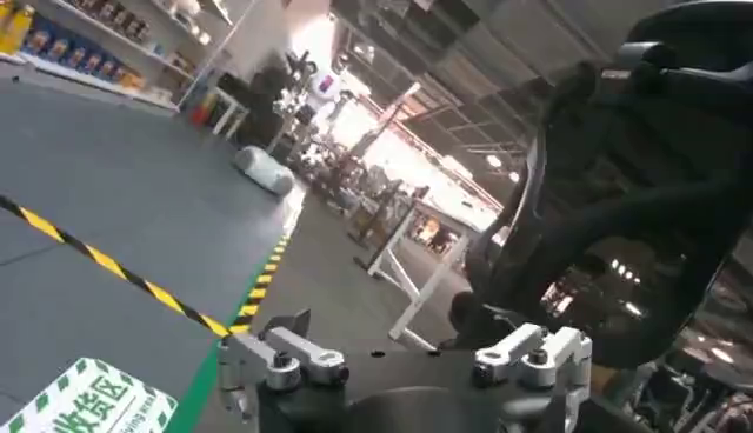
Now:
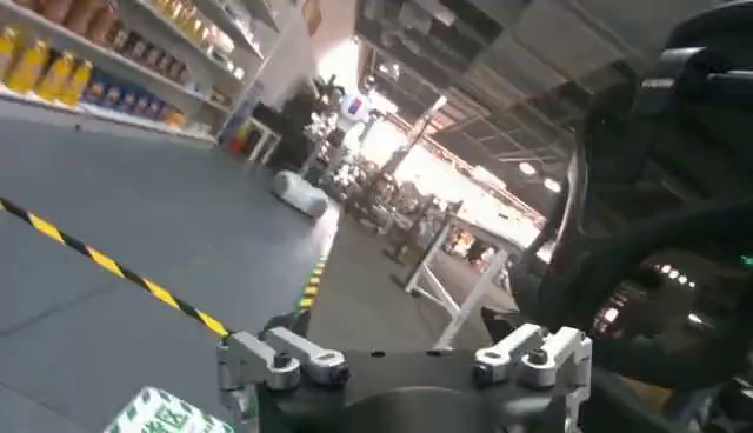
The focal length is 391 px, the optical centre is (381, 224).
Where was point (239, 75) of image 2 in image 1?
[205, 41]
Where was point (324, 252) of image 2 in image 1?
[286, 231]
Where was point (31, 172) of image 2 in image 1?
out of view
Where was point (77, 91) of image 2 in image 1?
[16, 38]
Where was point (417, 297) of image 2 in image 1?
[378, 280]
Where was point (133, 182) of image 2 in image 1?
[81, 144]
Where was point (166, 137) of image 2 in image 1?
[121, 99]
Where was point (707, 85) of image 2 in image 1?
[660, 78]
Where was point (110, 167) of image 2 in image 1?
[54, 126]
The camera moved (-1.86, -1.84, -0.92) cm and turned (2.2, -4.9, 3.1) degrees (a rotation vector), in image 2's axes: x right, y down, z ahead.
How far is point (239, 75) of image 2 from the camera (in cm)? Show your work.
In image 1: (205, 41)
Lens distortion: small
Without the rotation = (205, 41) rotated by (-2.2, 4.9, -3.1) degrees = (238, 73)
Parallax in y = 73 − 75 = -2 px, too small to triangulate
Estimated depth ≈ 402.2 cm
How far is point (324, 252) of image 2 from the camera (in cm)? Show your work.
In image 1: (286, 231)
Lens distortion: small
Without the rotation = (286, 231) rotated by (-2.2, 4.9, -3.1) degrees = (322, 250)
Parallax in x = 322 − 324 = -2 px, too small to triangulate
Estimated depth ≈ 316.2 cm
